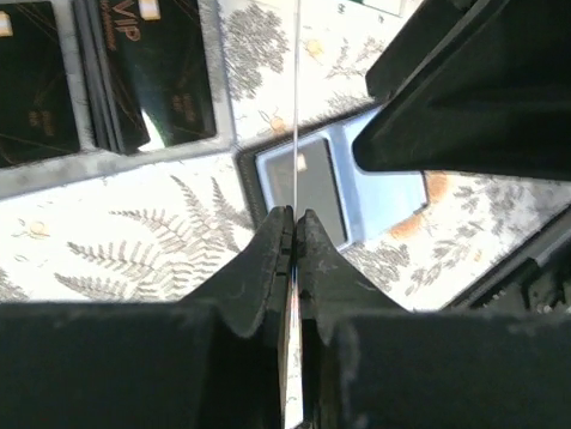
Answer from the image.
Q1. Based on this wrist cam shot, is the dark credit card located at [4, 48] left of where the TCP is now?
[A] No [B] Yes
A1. B

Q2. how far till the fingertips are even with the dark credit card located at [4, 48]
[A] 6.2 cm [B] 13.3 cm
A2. B

